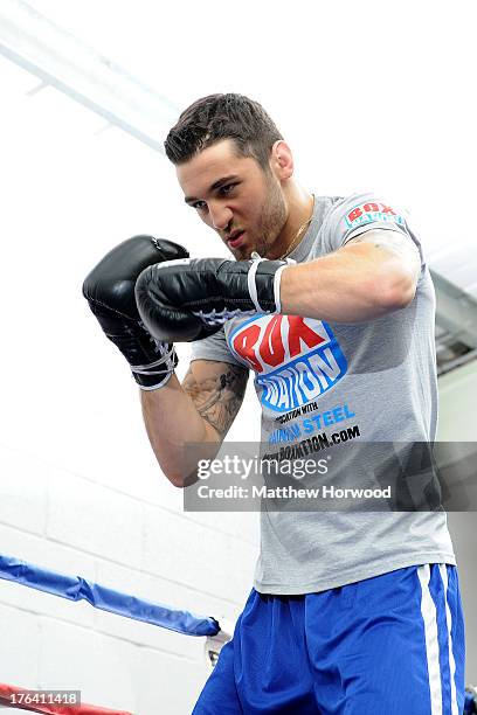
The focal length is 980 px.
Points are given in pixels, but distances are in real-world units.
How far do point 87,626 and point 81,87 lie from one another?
1.71 m

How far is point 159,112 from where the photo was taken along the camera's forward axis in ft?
11.1

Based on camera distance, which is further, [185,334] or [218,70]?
[218,70]

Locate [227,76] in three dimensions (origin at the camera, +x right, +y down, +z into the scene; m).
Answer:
(-0.04, -0.96, 3.36)

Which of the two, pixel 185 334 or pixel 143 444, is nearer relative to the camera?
pixel 185 334

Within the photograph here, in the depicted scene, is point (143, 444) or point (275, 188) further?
point (143, 444)

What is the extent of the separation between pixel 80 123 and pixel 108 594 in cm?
184

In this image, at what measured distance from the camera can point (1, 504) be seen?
9.64 feet

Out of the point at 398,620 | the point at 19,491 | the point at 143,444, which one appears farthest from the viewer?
the point at 143,444

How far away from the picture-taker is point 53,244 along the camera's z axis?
347 cm

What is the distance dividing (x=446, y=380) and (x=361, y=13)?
228 centimetres

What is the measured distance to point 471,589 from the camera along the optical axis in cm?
464

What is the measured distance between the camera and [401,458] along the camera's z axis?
1.54 m

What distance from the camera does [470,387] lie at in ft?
15.8

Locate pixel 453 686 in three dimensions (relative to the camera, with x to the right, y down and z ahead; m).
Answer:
(0.30, 0.46, 1.38)

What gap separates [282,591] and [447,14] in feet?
7.66

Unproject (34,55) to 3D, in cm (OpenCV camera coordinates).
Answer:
(-63, -94, 306)

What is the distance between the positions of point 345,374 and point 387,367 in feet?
0.23

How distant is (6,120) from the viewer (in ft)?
11.2

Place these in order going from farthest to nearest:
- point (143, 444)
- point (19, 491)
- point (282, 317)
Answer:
point (143, 444) → point (19, 491) → point (282, 317)

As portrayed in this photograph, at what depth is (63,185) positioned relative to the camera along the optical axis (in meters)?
3.56

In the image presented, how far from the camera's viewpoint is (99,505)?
10.7ft

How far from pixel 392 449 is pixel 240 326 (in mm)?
384
